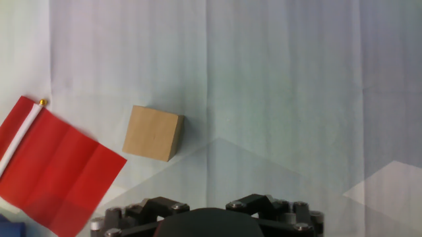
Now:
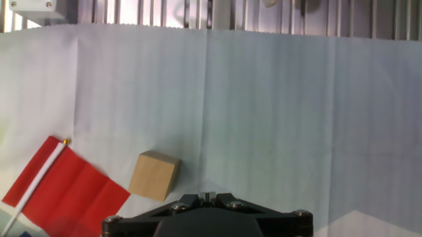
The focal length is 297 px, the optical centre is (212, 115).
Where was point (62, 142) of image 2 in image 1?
[38, 103]
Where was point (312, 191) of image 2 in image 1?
[343, 142]
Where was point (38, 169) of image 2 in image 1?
[11, 138]
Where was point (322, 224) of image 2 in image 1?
[357, 180]
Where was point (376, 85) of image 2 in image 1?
[408, 13]
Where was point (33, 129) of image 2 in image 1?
[2, 90]
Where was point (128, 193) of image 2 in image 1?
[124, 160]
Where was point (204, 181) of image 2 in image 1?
[214, 139]
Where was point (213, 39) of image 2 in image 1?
out of view
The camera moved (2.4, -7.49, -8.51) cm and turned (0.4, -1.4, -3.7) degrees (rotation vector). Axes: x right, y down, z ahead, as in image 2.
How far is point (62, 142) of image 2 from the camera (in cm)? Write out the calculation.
Same point in image 1: (38, 103)
Lens distortion: small
With the camera's turn undone = (38, 103) rotated by (-0.4, 1.4, 3.7) degrees = (49, 94)
Disparity in y = 94 - 142 = -48 px
Pixels from centre = 94 - 115 = -21 px
Depth = (focal length * move down - pixels from centre * move ahead) / disparity = (297 * (-7.49) - (-21) * (-8.51)) / (-48) = (-2224.53 - 178.71) / (-48) = -2403.24 / (-48) = 50.1 cm
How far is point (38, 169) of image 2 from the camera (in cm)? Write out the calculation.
Same point in image 1: (11, 138)
Lens distortion: small
With the camera's turn undone = (11, 138) rotated by (-0.4, 1.4, 3.7) degrees = (20, 127)
Disparity in y = 127 - 169 = -42 px
Pixels from centre = 127 - 115 = 12 px
Depth = (focal length * move down - pixels from centre * move ahead) / disparity = (297 * (-7.49) - 12 * (-8.51)) / (-42) = (-2224.53 - (-102.12)) / (-42) = -2122.41 / (-42) = 50.5 cm
